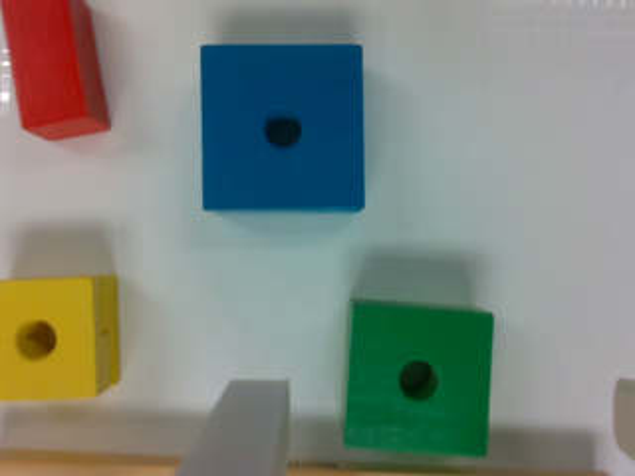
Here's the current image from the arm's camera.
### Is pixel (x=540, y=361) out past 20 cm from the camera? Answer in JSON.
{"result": true}

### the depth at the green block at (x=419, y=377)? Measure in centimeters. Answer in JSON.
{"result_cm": 27.5}

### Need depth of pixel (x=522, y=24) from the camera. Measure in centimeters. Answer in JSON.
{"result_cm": 28.8}

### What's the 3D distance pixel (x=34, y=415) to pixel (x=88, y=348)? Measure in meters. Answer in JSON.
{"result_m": 0.057}

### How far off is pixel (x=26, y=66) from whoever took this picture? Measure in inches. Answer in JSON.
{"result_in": 10.1}

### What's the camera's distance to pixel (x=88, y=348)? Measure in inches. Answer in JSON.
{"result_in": 10.0}

